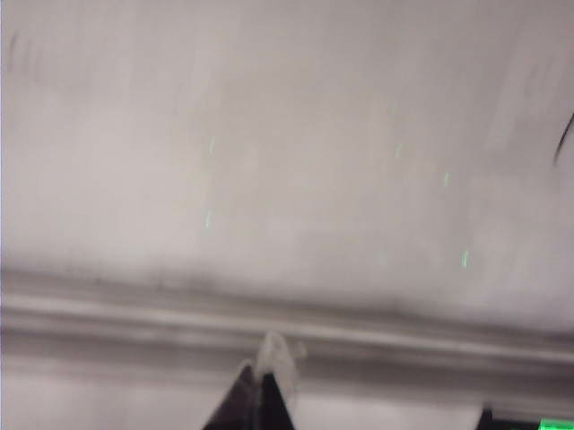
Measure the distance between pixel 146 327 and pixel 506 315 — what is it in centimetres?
36.7

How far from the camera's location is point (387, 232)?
1.262 ft

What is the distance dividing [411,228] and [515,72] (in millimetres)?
157

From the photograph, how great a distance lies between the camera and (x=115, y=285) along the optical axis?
0.381 m

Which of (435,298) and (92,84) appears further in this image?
(435,298)

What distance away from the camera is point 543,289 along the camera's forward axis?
0.426 metres

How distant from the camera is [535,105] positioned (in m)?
0.352

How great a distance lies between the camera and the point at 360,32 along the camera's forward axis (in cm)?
32.0

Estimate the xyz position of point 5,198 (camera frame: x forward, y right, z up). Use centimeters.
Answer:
(34.2, -24.2, 1.5)

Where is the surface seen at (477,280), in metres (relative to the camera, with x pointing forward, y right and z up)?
(0.413, 0.185, -0.066)

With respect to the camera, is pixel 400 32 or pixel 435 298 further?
pixel 435 298

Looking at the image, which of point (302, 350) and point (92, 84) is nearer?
point (92, 84)

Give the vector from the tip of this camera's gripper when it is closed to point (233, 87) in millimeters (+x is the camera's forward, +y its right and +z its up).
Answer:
(231, -39, 141)

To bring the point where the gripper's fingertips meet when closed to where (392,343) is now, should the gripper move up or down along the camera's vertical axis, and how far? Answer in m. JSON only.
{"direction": "down", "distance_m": 0.094}

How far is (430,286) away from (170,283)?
0.256 m

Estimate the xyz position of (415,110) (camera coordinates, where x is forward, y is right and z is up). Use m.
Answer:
(0.345, 0.102, 0.089)

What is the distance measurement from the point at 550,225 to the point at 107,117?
413 mm

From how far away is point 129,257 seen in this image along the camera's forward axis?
0.372 m

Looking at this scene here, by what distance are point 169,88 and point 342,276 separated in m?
0.229

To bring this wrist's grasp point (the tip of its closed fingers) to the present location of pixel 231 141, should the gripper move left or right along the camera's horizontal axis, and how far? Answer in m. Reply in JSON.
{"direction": "left", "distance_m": 0.043}

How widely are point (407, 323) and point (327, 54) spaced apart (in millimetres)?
281

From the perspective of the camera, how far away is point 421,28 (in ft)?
1.056

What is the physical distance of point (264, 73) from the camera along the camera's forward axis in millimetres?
324

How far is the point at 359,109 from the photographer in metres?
0.341

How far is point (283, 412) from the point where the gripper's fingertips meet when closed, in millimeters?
17
